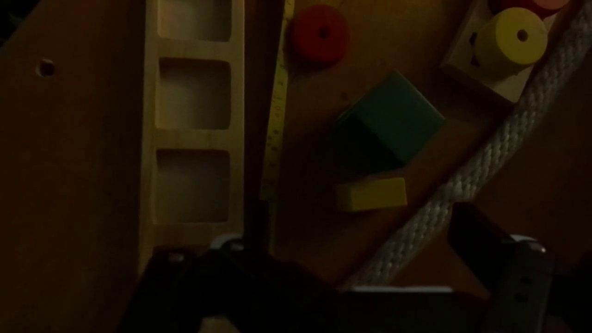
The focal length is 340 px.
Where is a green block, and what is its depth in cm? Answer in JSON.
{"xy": [392, 120], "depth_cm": 15.1}
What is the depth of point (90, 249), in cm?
18.3
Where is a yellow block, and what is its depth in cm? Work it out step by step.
Location: (372, 194)
Edge pixels: (336, 198), (405, 190)
Apparent size = √((405 − 336)² + (198 − 190)²) = 69 px
Actual size ≈ 3.9 cm
Distance = focal length × actual size ÷ apparent size = 340 × 3.9 ÷ 69 = 19.2 cm
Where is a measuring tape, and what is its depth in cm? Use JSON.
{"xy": [274, 115], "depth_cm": 20.2}
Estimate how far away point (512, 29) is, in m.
0.20
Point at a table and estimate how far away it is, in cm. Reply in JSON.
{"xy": [88, 138], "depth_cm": 18.8}
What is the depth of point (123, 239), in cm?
18.6
